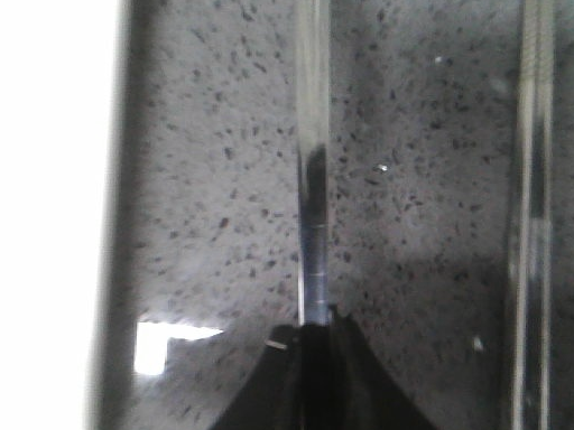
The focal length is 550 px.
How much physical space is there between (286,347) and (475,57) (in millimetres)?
94

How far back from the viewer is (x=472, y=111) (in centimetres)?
14.5

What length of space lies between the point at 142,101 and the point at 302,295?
2.73 inches

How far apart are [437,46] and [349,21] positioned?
24 millimetres

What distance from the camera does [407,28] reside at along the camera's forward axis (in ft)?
0.482

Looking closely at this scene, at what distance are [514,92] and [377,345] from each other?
7.6cm

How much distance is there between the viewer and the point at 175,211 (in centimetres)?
15.2

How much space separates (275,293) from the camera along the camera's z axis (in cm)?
15.0

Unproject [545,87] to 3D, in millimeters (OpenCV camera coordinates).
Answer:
(66, -33, 141)

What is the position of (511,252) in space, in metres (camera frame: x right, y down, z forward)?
(0.059, 0.010, 0.143)

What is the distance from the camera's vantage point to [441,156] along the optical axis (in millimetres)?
146

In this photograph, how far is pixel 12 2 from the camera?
0.155m

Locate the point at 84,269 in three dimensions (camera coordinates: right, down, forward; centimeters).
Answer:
(-5.5, 1.5, 15.3)

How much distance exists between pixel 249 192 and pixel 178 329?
0.042 m

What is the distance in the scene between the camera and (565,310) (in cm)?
14.2

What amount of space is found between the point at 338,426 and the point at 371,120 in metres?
0.091

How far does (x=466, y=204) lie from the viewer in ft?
0.475

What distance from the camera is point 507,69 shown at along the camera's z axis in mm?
144
